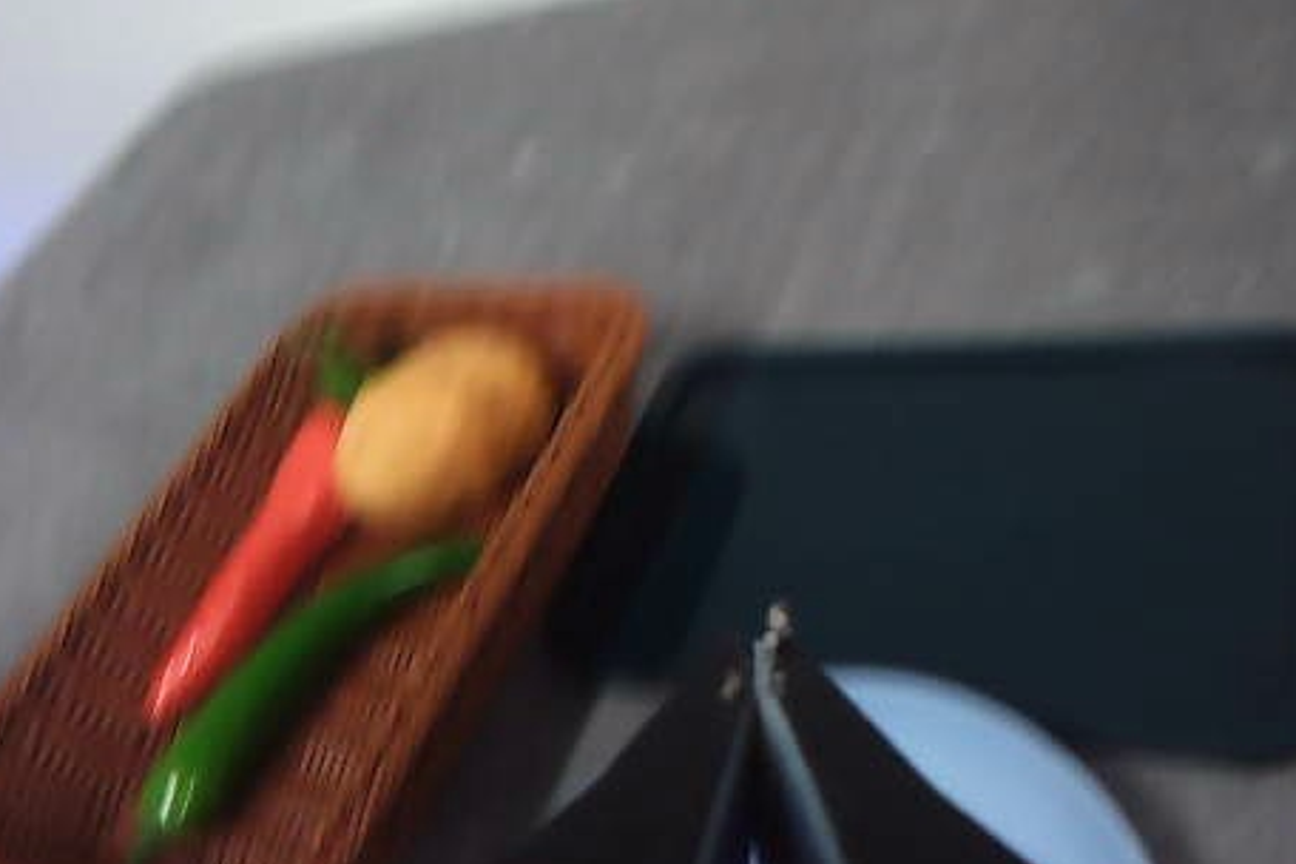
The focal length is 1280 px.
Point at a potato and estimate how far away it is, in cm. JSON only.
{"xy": [441, 424], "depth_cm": 48.4}
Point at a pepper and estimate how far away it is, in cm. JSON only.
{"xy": [294, 686], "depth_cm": 47.1}
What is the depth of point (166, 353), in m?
0.739
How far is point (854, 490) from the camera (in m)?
0.468
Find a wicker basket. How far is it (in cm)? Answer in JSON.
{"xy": [75, 686], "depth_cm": 48.5}
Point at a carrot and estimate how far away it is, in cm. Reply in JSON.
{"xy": [254, 564], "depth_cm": 51.0}
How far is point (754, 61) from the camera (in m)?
0.711
